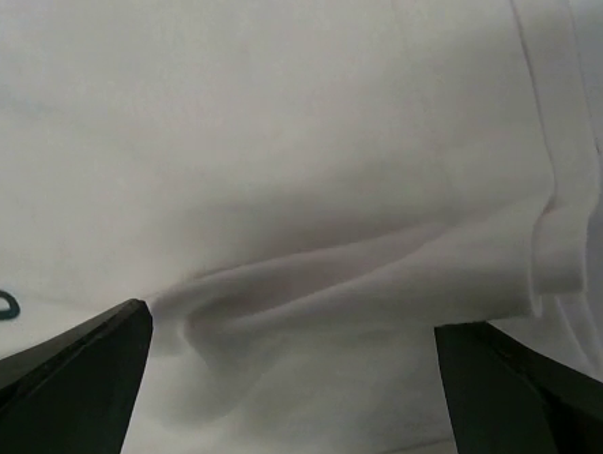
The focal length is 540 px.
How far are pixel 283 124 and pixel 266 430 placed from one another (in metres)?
0.106

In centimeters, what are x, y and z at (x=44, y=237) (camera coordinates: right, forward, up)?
(-8.5, 17.8, -0.4)

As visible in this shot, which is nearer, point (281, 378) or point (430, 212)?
point (430, 212)

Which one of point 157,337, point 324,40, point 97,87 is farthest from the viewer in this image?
point 157,337

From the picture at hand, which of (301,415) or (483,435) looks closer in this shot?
(483,435)

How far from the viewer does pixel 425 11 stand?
12.5 centimetres

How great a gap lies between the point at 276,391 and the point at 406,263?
0.219ft

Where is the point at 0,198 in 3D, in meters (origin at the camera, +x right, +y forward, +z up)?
(-0.099, 0.177, 0.009)

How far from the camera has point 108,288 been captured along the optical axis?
17.7 centimetres

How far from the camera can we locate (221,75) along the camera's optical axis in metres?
0.144

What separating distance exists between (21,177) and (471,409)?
0.150 meters

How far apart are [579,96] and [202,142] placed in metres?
0.096

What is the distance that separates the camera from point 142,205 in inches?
6.43

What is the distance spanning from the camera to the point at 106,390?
0.119 metres

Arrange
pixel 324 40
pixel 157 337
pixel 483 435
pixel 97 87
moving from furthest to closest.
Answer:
pixel 157 337 > pixel 97 87 > pixel 324 40 > pixel 483 435

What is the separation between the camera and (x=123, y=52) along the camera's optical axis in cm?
14.9

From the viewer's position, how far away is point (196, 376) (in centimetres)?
17.8

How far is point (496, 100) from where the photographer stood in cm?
12.7

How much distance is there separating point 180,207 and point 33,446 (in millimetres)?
84

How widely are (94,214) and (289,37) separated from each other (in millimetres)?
83

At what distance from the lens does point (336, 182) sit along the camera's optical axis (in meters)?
0.144

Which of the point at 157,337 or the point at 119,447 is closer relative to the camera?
the point at 119,447

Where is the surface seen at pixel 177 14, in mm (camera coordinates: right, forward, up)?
(-32, 142, 55)
